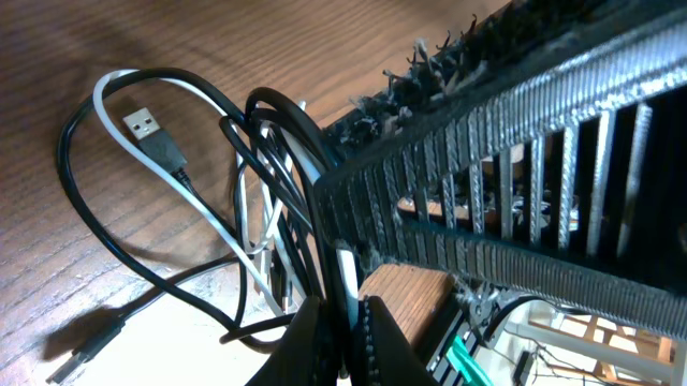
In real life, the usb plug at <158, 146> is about 35 millimetres long.
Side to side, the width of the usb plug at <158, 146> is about 15 millimetres.
